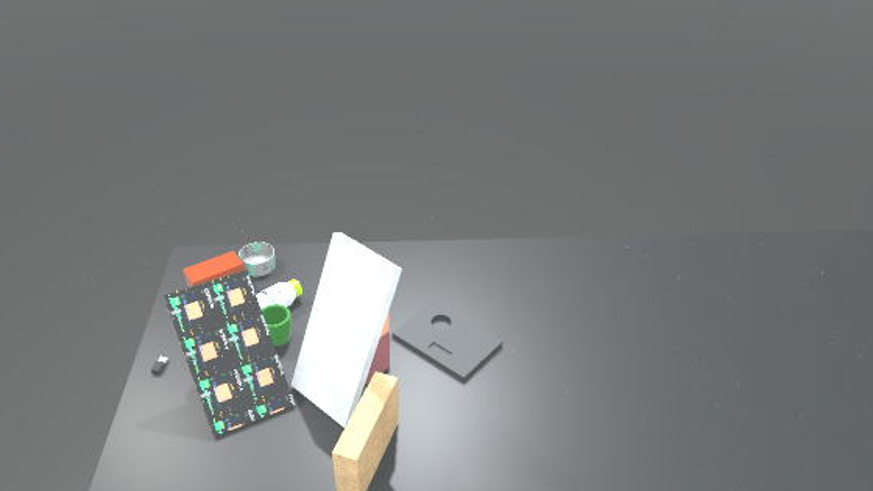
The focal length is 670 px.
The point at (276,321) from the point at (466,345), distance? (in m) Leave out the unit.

0.318

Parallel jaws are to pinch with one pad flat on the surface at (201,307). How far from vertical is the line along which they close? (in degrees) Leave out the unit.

44

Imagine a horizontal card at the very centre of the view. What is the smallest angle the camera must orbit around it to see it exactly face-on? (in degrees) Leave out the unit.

53

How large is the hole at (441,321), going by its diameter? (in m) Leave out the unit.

0.034

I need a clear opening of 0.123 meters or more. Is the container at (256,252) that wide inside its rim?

no

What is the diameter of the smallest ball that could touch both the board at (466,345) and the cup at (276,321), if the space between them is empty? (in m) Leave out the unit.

0.165

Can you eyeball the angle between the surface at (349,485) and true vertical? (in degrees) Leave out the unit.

0

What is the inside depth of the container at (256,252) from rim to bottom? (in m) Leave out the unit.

0.023

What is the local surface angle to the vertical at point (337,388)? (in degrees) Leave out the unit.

26

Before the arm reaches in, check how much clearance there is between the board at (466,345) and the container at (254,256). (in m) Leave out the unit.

0.281

